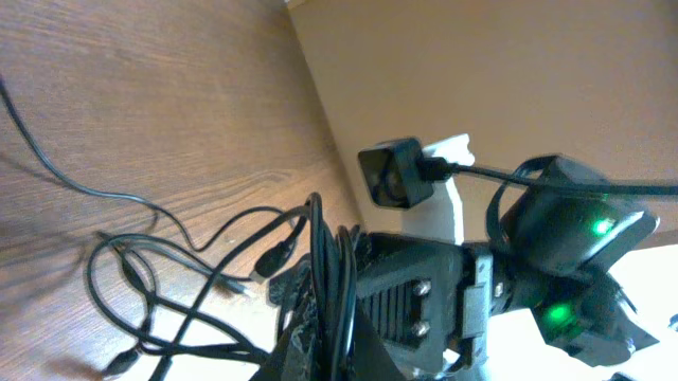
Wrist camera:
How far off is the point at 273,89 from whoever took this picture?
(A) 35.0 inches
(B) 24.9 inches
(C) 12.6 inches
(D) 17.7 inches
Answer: (B)
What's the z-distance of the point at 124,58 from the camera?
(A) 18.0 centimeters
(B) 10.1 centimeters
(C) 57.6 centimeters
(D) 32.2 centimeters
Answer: (D)
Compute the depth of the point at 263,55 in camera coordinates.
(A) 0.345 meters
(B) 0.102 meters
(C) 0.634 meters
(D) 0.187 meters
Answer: (C)
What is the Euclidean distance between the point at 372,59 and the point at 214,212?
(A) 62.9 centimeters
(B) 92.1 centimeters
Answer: (A)
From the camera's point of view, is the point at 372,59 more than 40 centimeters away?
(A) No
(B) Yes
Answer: (B)
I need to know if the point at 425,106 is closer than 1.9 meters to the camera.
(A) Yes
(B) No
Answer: (A)
